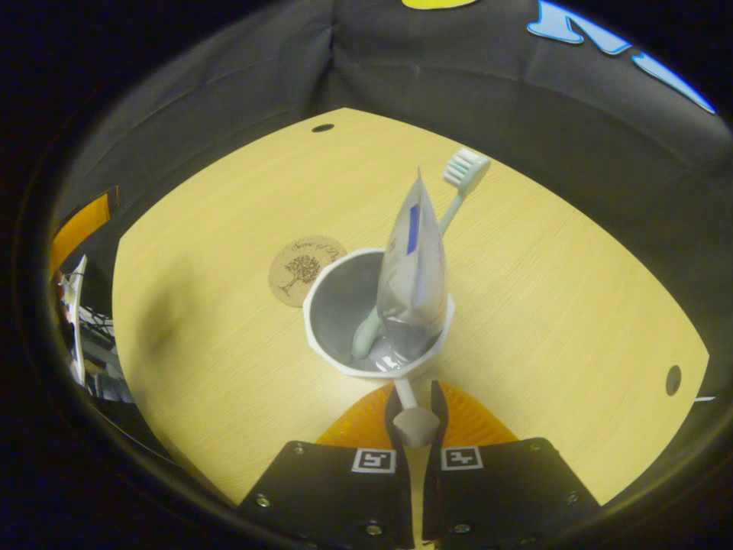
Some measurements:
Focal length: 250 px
Looking at this photo, what's the depth of the round brown coaster at pixel column 304, row 268?
(a) 50.1 cm
(b) 166.9 cm
(c) 91.5 cm
(d) 27.5 cm

(d) 27.5 cm

Of point column 380, row 234 and point column 502, row 253, which lies nearer to the camera?
(a) point column 502, row 253
(b) point column 380, row 234

(a) point column 502, row 253

What is the direct line distance between point column 538, row 391 and the round brown coaster at pixel column 304, row 268?
(a) 14.0 cm
(b) 28.4 cm
(c) 57.8 cm

(b) 28.4 cm

Could you estimate how far point column 335, row 250 is from the camera?
(a) 124.9 cm
(b) 59.2 cm
(c) 28.1 cm
(d) 263.6 cm

(c) 28.1 cm

Give me the range from the camera to point column 451, row 409.
(a) 18.7 cm
(b) 36.0 cm
(c) 69.1 cm
(d) 9.8 cm

(d) 9.8 cm

